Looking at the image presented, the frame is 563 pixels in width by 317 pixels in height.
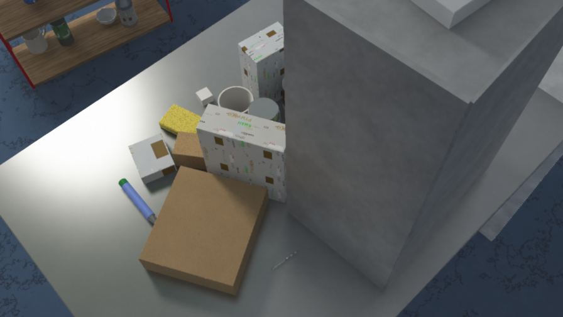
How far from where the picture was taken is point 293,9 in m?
0.629

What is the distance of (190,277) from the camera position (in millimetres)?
1010

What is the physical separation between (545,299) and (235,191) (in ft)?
3.824

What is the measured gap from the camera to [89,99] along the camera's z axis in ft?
6.998

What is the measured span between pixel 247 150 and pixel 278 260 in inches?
8.97

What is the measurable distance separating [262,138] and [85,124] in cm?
48.4

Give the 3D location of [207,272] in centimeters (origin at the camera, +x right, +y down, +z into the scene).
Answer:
(-13.4, 20.5, 99.0)

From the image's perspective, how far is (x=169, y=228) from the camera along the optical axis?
40.77 inches

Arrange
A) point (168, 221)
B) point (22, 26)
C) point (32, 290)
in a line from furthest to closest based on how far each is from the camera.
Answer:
point (22, 26) > point (32, 290) > point (168, 221)

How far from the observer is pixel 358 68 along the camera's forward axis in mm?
615

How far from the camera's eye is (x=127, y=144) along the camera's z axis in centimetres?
119.8

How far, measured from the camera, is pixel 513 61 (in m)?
0.561

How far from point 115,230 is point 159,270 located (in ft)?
0.448

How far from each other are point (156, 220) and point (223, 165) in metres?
0.165

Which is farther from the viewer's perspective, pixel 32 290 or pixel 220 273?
pixel 32 290

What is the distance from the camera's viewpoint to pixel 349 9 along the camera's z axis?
59.5cm

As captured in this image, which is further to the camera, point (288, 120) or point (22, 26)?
point (22, 26)

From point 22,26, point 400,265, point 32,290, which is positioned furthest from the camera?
point 22,26

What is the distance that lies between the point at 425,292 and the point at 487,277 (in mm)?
209

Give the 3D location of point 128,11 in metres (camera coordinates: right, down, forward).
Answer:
(-0.622, -0.599, 2.229)

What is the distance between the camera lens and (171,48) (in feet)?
7.421

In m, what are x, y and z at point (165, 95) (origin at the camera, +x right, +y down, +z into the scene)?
(-0.267, -0.144, 1.265)
